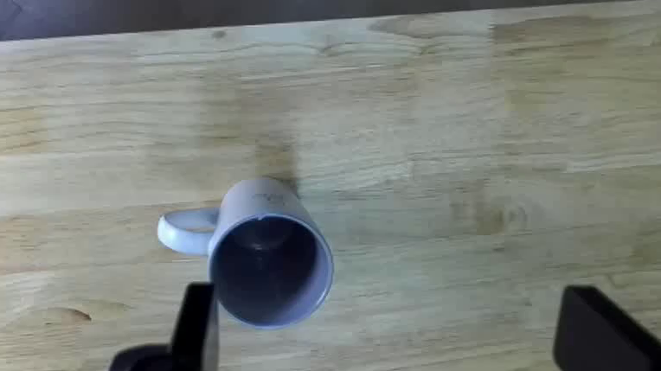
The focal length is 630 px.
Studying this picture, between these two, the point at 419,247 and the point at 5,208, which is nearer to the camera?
the point at 5,208

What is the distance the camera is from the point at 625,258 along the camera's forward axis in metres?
0.612

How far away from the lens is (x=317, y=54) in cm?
51.5

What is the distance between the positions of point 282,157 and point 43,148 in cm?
19.4

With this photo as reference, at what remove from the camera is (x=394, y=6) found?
137.9 centimetres

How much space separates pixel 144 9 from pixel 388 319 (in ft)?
3.156

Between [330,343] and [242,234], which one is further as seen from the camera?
[330,343]

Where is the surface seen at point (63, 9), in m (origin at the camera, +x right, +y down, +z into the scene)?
(-0.542, -0.356, 1.271)

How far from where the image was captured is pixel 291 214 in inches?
16.28

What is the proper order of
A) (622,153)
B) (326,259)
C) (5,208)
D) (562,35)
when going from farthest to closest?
(622,153) > (562,35) > (5,208) > (326,259)

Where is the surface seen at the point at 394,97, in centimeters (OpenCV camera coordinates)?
(5.1, -7.2, 53.5)

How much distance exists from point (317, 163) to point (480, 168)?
0.466 ft

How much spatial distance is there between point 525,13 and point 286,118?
0.209m

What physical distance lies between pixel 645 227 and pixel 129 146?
46.5 centimetres

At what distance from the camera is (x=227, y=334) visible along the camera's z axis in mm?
567

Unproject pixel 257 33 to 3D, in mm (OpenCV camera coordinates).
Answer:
(-58, -119, 506)

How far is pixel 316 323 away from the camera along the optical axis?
57.9 centimetres

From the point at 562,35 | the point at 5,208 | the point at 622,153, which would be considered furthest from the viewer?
the point at 622,153

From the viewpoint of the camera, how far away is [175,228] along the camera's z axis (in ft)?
1.413

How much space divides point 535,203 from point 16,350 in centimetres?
48.2

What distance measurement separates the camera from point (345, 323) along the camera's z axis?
0.583 meters

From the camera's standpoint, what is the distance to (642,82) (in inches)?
22.33

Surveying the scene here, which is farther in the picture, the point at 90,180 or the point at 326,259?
the point at 90,180
